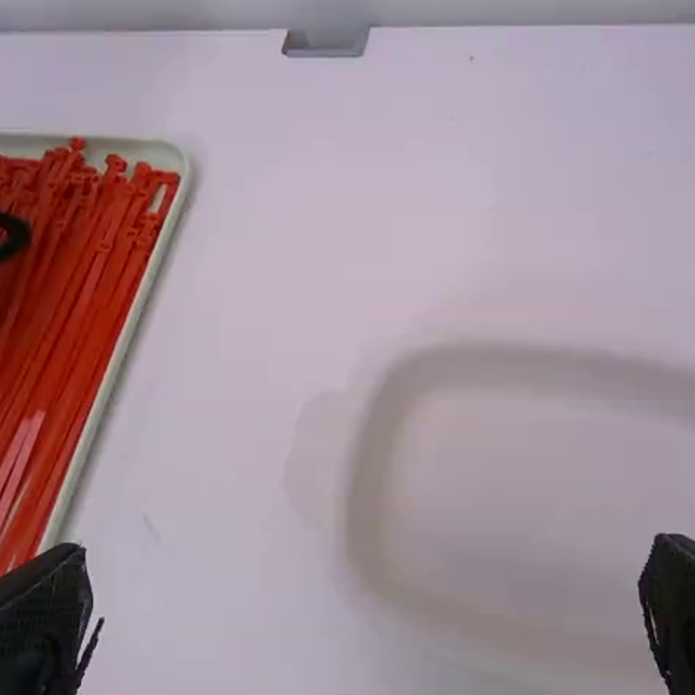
Question: The small grey bracket: nearer than 50 centimeters to the end effector's fingertips?
Answer: yep

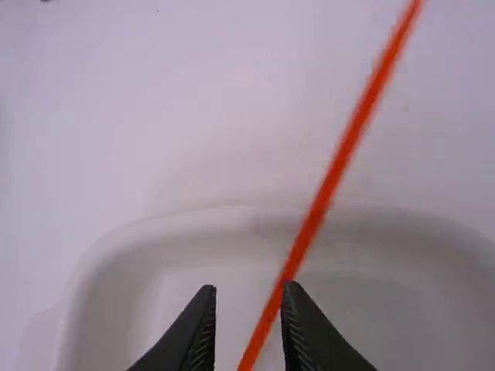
Question: The shallow white dish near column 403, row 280: nearer than 13 centimeters to the end effector's fingertips?
Answer: yep

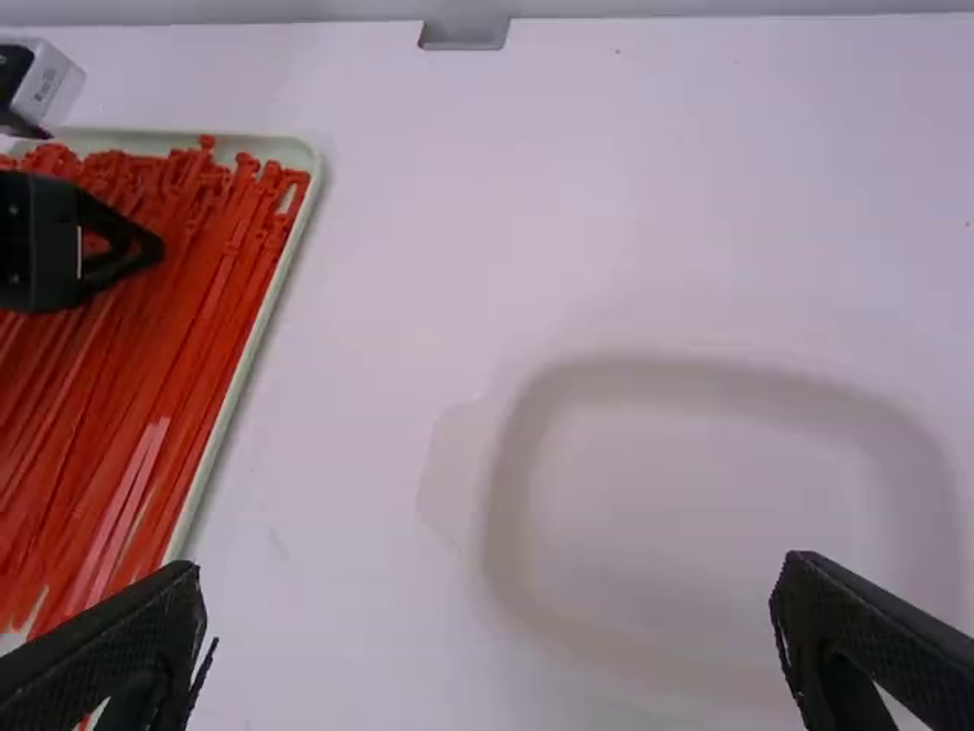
Question: The small grey bracket: nearer than 20 centimeters to the end effector's fingertips?
Answer: nope

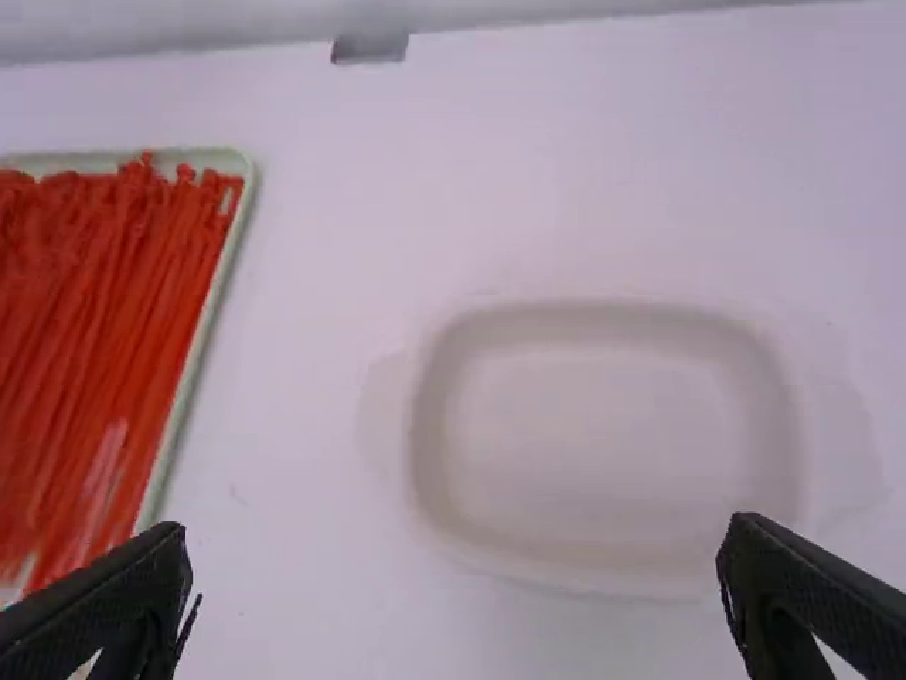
Question: The shallow white dish near column 589, row 442: nearer than 10 centimeters to the end effector's fingertips?
Answer: nope

